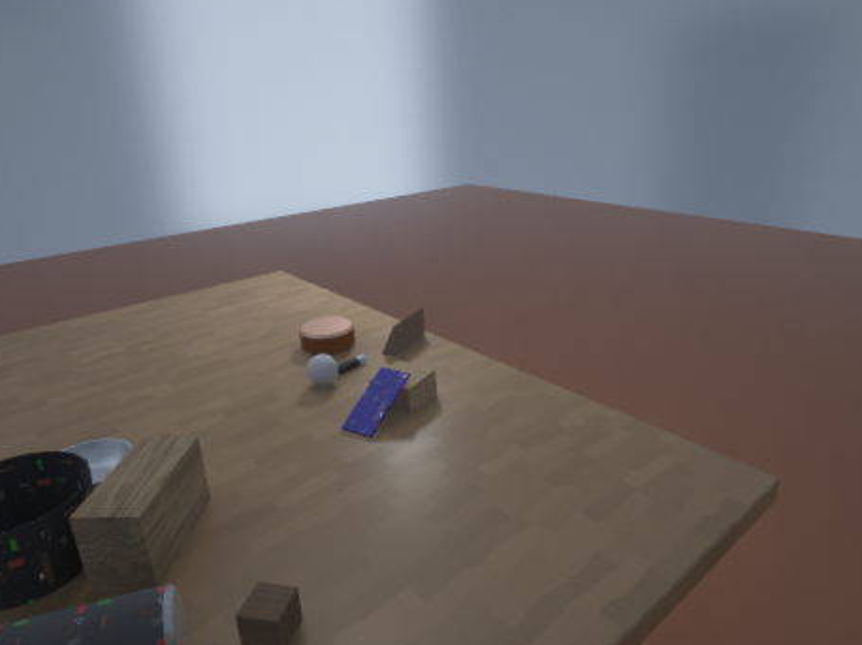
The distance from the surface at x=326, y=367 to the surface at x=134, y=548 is 36.2 centimetres.
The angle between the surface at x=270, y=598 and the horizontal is 0 degrees.
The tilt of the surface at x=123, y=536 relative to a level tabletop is 90 degrees.
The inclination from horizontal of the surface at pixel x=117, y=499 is 0 degrees.
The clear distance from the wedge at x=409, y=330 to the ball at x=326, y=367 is 9.8 centimetres.
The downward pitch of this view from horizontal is 21 degrees.
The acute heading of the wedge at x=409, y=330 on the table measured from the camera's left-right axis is 61 degrees.
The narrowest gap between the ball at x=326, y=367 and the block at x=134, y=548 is 23.6 centimetres.
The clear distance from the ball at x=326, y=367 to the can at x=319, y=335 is 7.0 centimetres.
